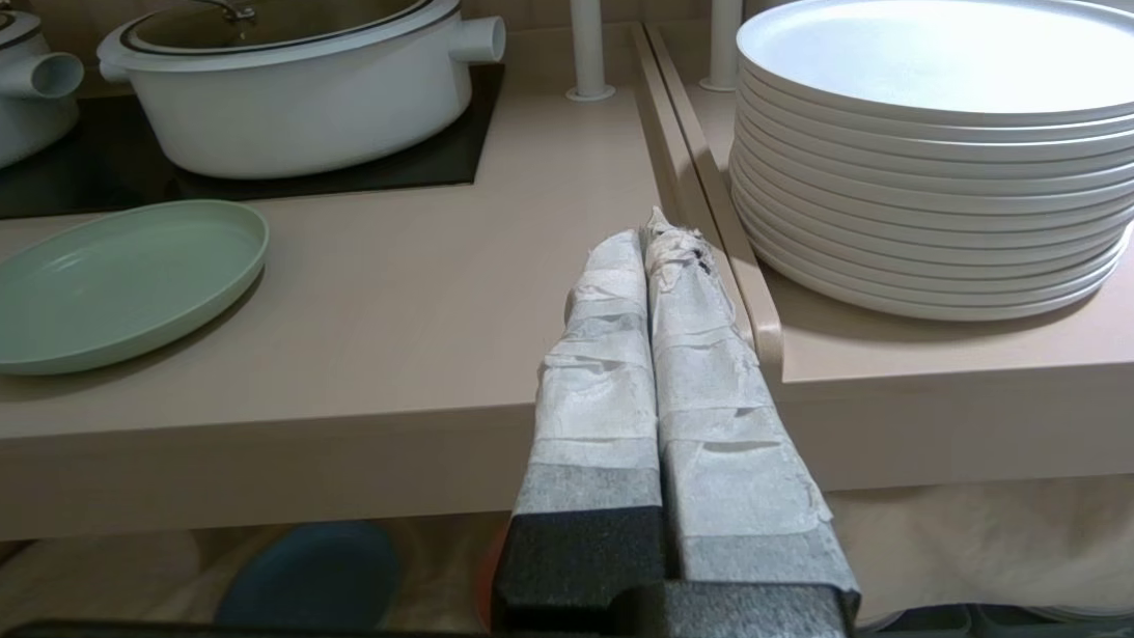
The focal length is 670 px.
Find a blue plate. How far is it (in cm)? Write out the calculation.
Pixel: (316, 584)
Opposite edges: (237, 575), (399, 575)
Size in the image = 399 - 237 = 162 px
True size ≈ 18.4 cm
Depth = focal length * true size / size in the image = 670 * 18.4 / 162 = 76.1 cm
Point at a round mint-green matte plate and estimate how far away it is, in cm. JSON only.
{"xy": [122, 283], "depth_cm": 45.8}
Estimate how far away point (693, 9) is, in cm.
87.8
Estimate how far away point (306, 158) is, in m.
0.575
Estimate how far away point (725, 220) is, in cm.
41.3
